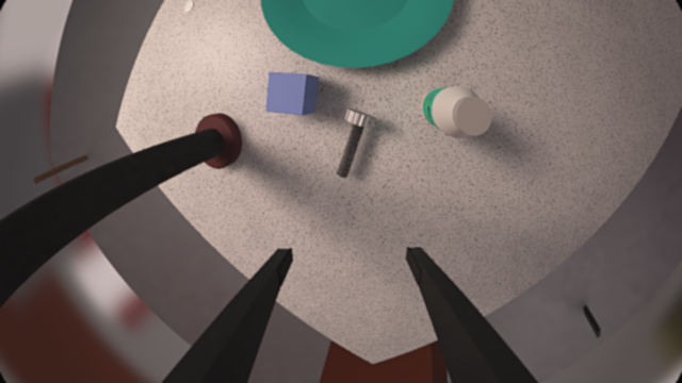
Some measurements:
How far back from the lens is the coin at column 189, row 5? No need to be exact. 265 millimeters.
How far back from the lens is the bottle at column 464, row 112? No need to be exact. 157 millimeters.
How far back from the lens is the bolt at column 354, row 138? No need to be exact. 287 millimeters.
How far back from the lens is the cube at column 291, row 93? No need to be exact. 257 millimeters.
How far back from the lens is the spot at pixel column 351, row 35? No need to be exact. 255 millimeters.
